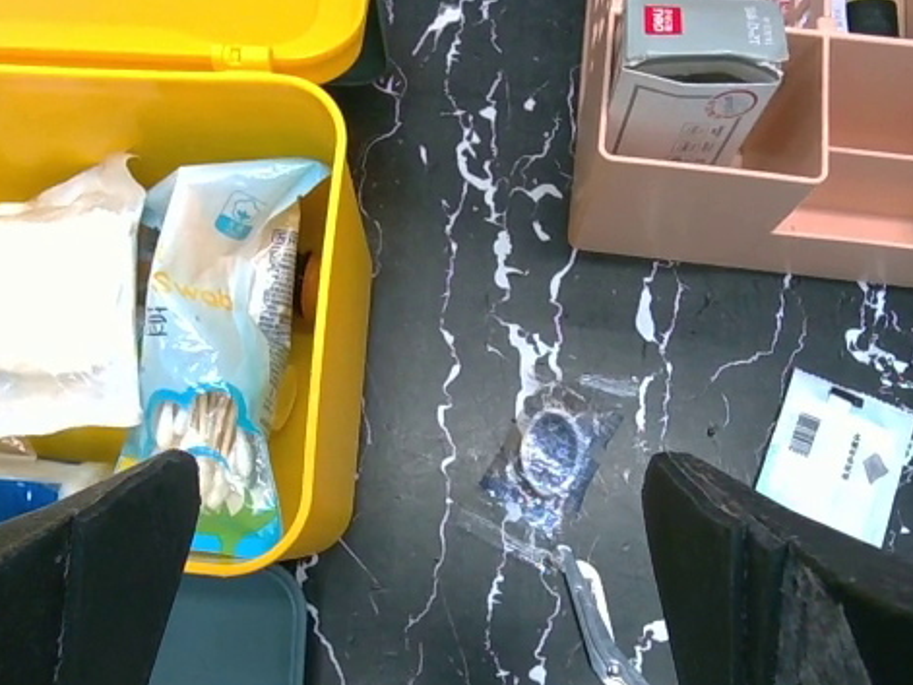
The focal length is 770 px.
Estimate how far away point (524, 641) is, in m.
0.33
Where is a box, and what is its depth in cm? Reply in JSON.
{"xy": [698, 72], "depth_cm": 26.0}
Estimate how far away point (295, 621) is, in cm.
30.1
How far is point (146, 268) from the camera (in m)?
0.29
